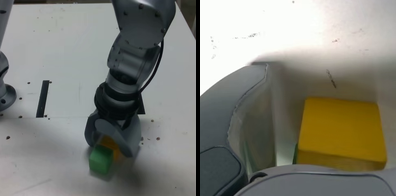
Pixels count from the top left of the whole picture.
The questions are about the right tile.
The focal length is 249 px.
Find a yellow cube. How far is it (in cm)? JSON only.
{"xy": [341, 132], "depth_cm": 11.8}
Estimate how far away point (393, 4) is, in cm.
10.5
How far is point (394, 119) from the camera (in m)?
0.141
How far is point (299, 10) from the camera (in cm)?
11.5
